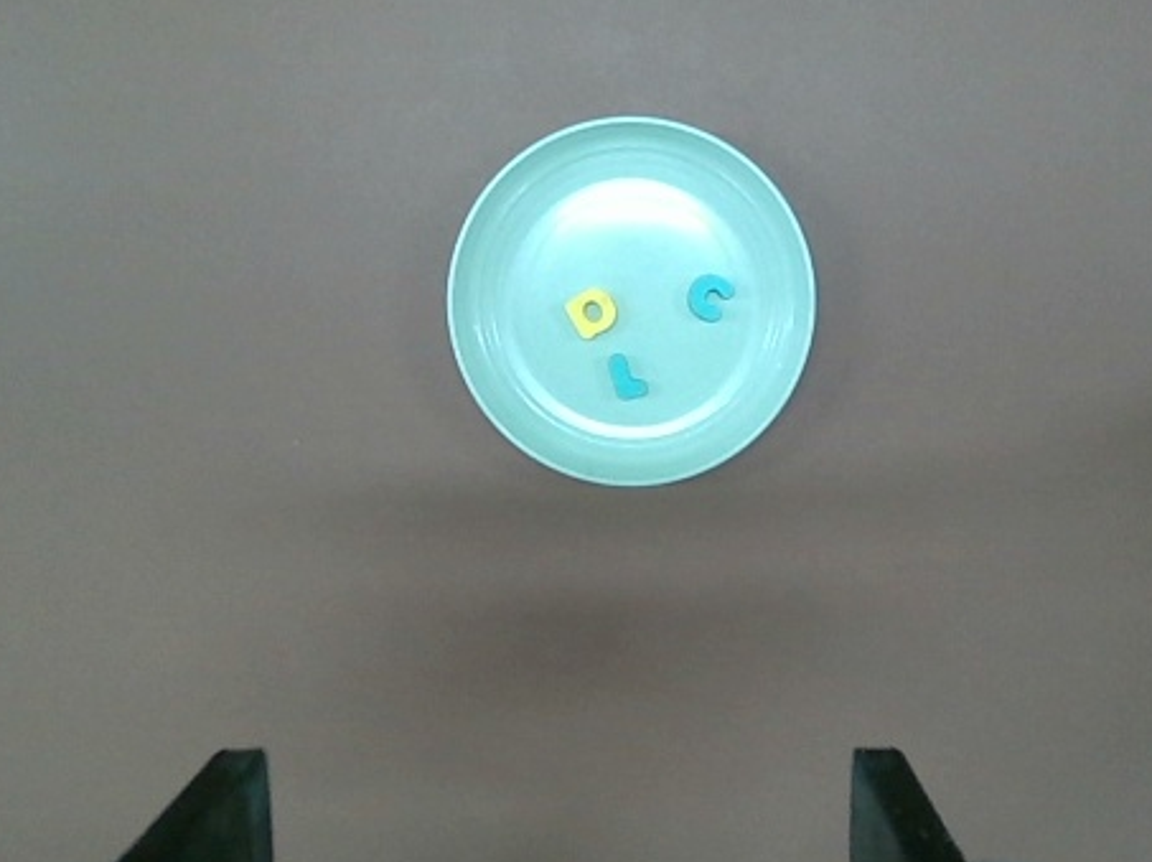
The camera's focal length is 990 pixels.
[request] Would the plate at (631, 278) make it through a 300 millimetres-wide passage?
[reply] yes
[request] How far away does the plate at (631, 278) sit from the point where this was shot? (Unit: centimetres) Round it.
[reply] about 55 centimetres
